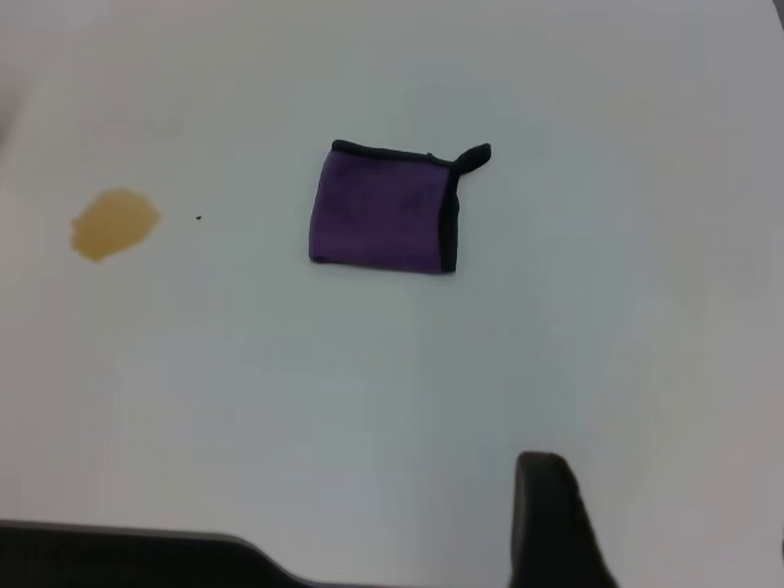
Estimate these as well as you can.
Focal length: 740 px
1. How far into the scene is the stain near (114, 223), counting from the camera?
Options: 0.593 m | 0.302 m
0.593 m
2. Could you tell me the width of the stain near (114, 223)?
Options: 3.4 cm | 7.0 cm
7.0 cm
